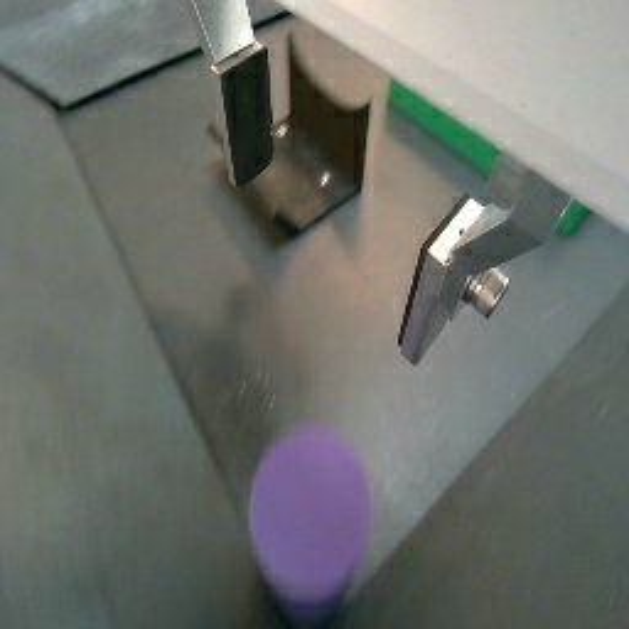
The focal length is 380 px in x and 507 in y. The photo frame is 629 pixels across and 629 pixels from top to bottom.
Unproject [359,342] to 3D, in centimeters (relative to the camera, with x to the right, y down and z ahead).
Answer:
(4.2, 1.7, 30.9)

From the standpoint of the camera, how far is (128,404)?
24.3cm

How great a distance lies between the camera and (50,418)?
205 millimetres

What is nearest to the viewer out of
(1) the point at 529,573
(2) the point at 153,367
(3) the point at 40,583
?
(3) the point at 40,583

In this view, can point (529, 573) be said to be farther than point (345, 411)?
No

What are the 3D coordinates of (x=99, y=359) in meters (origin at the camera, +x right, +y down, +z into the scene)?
(-0.137, 0.023, 0.251)

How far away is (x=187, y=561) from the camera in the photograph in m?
0.20

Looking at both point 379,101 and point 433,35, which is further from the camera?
point 379,101

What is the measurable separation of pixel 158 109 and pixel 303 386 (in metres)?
0.33

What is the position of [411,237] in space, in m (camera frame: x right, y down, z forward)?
(0.098, -0.055, 0.361)

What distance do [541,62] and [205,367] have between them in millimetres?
276

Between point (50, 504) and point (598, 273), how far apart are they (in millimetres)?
422

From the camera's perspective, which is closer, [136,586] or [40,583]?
[40,583]

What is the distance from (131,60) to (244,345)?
35.7 cm

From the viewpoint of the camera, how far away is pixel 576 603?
160mm

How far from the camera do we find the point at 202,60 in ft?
1.67

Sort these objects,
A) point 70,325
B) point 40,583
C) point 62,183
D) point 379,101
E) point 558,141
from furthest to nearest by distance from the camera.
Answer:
1. point 379,101
2. point 62,183
3. point 70,325
4. point 40,583
5. point 558,141

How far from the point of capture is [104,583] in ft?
0.56

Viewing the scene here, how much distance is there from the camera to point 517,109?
0.06m

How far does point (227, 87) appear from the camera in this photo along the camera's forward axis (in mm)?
139

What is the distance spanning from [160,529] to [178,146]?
32.5 centimetres

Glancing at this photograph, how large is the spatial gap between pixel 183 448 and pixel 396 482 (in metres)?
0.14

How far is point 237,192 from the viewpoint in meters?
0.39
